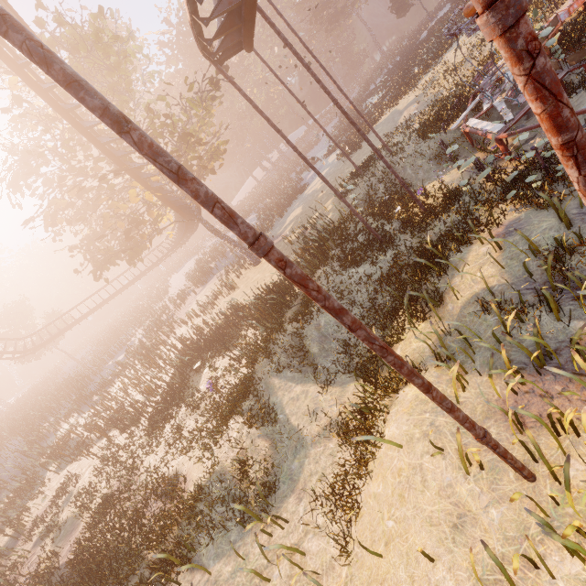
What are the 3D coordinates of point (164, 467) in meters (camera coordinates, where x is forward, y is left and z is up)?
(12.01, 5.27, -7.15)

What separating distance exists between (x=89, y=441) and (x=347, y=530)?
18450mm

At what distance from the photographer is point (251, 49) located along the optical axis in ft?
31.4

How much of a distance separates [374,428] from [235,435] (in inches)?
198

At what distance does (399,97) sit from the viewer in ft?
84.0

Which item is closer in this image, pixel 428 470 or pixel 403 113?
pixel 428 470

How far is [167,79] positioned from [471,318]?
7516 centimetres

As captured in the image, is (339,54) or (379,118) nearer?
(379,118)

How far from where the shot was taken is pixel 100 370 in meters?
30.3

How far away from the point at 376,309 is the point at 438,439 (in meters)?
5.64

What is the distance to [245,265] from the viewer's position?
88.1 ft

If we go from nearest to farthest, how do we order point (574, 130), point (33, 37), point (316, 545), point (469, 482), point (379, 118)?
point (574, 130) < point (33, 37) < point (469, 482) < point (316, 545) < point (379, 118)

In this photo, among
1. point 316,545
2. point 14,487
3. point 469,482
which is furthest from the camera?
point 14,487

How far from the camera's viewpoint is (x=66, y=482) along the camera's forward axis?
626 inches

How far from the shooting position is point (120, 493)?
39.2 feet

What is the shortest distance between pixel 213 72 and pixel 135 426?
60416mm

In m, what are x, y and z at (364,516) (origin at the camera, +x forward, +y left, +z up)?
(6.37, -1.56, -4.86)

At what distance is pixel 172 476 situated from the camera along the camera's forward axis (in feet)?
37.2

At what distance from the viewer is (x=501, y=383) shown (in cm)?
592

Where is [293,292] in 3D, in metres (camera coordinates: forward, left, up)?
(14.87, -0.02, 0.02)

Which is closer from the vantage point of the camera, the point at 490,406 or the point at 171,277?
the point at 490,406

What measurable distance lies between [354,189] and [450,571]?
18.1 metres

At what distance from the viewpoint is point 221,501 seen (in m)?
8.43
